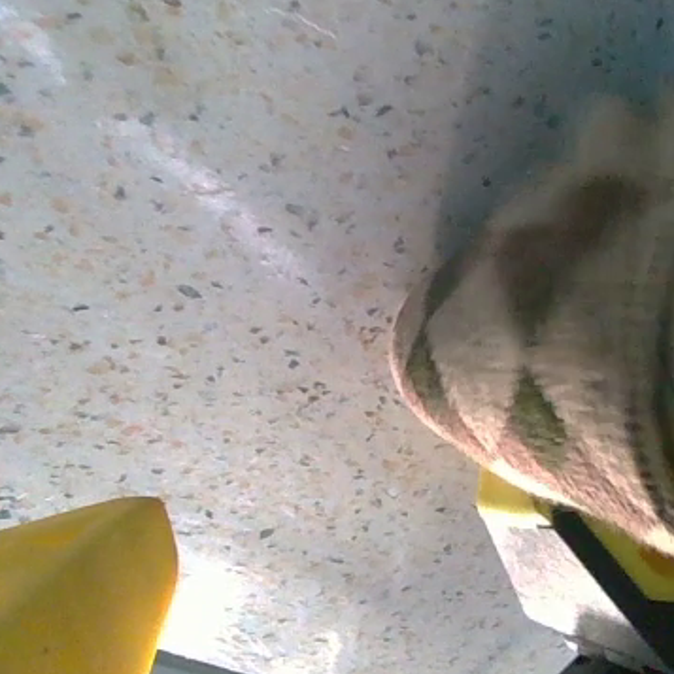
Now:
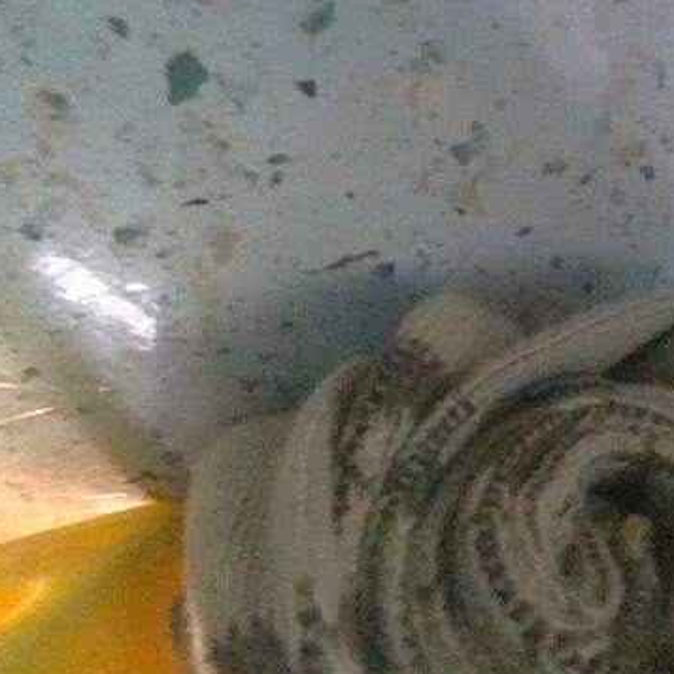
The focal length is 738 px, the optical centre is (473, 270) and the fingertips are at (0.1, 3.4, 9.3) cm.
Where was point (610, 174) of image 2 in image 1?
out of view
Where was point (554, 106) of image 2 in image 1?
out of view
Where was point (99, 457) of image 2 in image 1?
[317, 87]
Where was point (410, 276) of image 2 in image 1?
out of view
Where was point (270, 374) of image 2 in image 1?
[436, 45]
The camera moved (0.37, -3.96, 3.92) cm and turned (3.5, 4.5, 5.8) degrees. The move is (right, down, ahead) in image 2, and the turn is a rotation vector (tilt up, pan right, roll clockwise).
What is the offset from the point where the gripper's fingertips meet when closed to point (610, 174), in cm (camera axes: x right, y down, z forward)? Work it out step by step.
In image 1: out of view, so can't triangulate
Depth by eye: about 8.2 cm
Right of the camera = (x - centre x) * depth / focal length = (610 - 473) * 8.2 / 738 = 1.5 cm
Down from the camera = (y - centre y) * depth / focal length = (174 - 270) * 8.2 / 738 = -1.1 cm
From the fingertips = (right, down, depth) - fingertips = (1.5, -1.1, 8.2) - (0.1, 3.4, 9.3) = (1.4, -4.5, -1.1) cm
Is that point where the fingertips would close? no
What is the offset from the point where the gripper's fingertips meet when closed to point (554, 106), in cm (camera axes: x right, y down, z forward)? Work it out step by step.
In image 1: out of view, so can't triangulate
Depth by eye: about 7.4 cm
Right of the camera = (x - centre x) * depth / focal length = (554 - 473) * 7.4 / 738 = 0.8 cm
Down from the camera = (y - centre y) * depth / focal length = (106 - 270) * 7.4 / 738 = -1.6 cm
From the fingertips = (right, down, depth) - fingertips = (0.8, -1.6, 7.4) - (0.1, 3.4, 9.3) = (0.7, -5.0, -1.9) cm
Is that point where the fingertips would close? no
